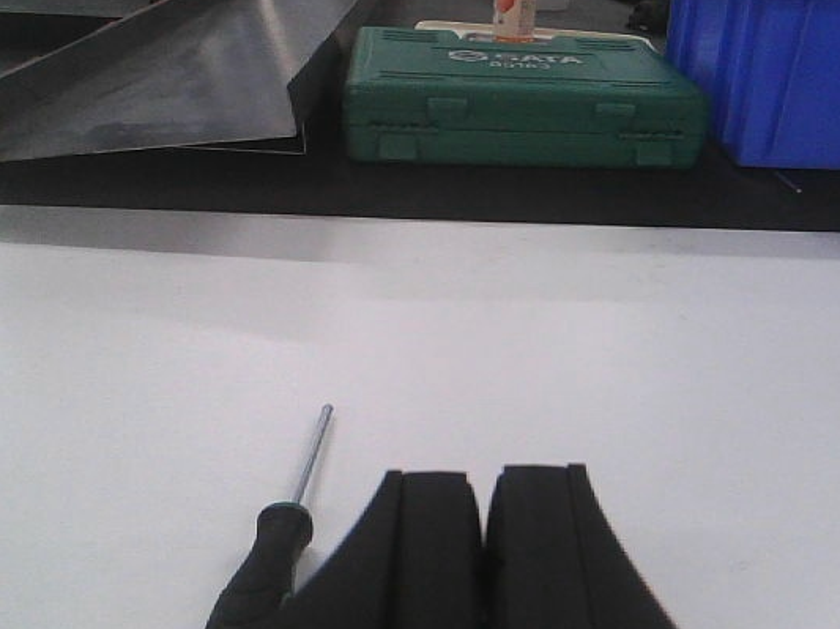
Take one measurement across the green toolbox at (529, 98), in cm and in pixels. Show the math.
True span ≈ 32.9 cm
Edges: (346, 92), (705, 105)
Span in pixels = √((705 - 346)² + (105 - 92)²) = 359 px
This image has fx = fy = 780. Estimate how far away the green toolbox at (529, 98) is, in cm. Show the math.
Distance from the camera = focal length × true span / span in pixels = 780 × 32.9 / 359 = 71.5 cm
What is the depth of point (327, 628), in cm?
7.7
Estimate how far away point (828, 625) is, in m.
0.349
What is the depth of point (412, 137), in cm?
71.5
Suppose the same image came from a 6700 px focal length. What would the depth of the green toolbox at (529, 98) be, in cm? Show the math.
Distance from the camera = focal length × true span / span in pixels = 6700 × 32.9 / 359 = 614.0 cm
